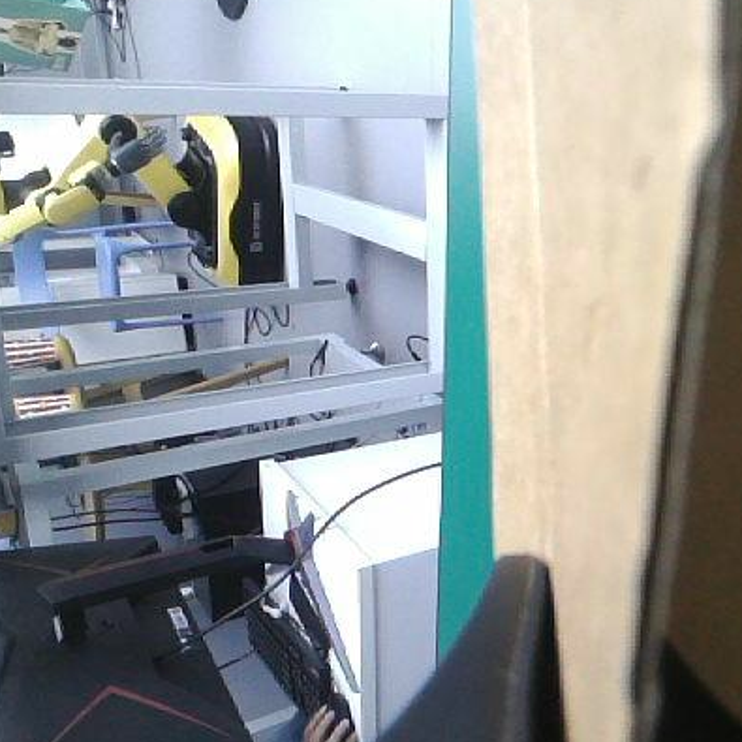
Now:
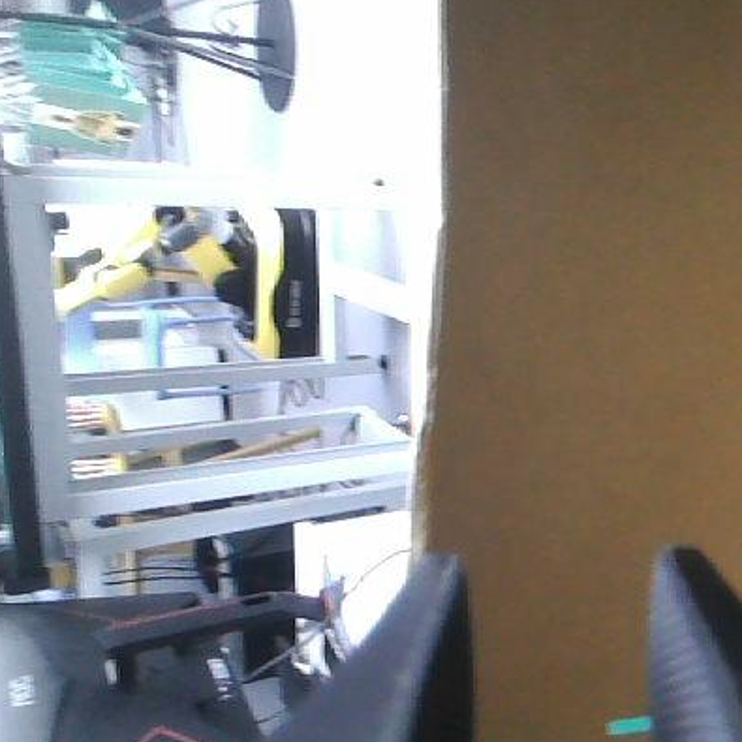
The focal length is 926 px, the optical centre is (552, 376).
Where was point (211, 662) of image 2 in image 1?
[170, 611]
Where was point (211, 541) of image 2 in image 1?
[173, 480]
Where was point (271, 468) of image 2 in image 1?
[237, 401]
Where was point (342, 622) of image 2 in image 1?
[313, 564]
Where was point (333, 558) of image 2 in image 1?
[301, 497]
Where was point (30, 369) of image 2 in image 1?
out of view
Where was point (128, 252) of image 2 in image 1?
[74, 174]
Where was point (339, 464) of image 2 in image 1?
[308, 396]
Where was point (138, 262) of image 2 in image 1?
[83, 183]
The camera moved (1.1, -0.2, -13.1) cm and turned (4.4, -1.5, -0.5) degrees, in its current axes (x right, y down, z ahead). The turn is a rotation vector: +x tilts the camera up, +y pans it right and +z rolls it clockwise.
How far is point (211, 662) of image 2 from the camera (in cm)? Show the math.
In image 1: (170, 611)
Lens distortion: small
Without the rotation = (170, 611) rotated by (-4.4, 1.5, 0.5) degrees = (187, 682)
Parallax in x = 187 − 211 = -24 px
Pixels from centre = 187 − 552 = -365 px
Depth = (focal length × move right − pixels from centre × move ahead) ÷ parallax = (926 × 1.1 − (-365) × (-13.1)) ÷ (-24) = (1018.6 − 4781.5) ÷ (-24) = -3762.9 ÷ (-24) = 156.8 cm
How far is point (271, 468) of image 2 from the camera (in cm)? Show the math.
In image 1: (237, 401)
Lens distortion: small
Without the rotation = (237, 401) rotated by (-4.4, 1.5, 0.5) degrees = (262, 469)
Parallax in x = 262 − 271 = -9 px, too small to triangulate
Depth ≈ 192.1 cm
